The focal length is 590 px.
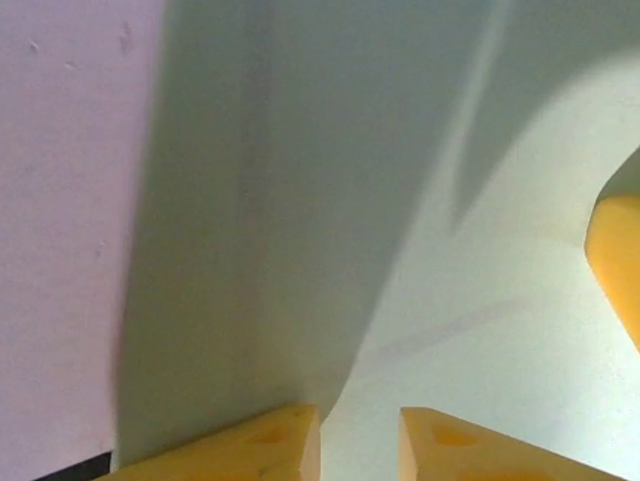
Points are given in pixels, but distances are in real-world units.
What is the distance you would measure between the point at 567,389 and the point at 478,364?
0.055 m

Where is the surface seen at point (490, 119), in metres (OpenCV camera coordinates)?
(0.031, -0.022, 0.105)

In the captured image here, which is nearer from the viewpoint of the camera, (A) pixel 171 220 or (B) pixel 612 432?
(A) pixel 171 220

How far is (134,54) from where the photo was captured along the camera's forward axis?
6.1cm

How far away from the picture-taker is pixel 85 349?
6.8 cm

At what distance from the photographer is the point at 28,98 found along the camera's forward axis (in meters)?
0.056

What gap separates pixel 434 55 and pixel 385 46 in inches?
0.44

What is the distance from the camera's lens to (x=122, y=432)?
0.244 feet

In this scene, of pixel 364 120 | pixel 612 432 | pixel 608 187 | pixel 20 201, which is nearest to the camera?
pixel 20 201

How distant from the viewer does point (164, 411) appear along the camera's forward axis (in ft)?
0.255

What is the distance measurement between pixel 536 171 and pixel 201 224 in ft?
0.253

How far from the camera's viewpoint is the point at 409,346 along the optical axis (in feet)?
0.357

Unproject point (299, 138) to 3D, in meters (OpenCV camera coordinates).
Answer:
(-0.003, -0.014, 0.078)

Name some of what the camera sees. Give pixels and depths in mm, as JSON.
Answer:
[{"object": "sheet", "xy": [366, 126], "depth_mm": 85}]

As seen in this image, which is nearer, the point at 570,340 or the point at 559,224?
the point at 559,224

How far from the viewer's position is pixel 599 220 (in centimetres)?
13.2

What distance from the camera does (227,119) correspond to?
0.070 metres
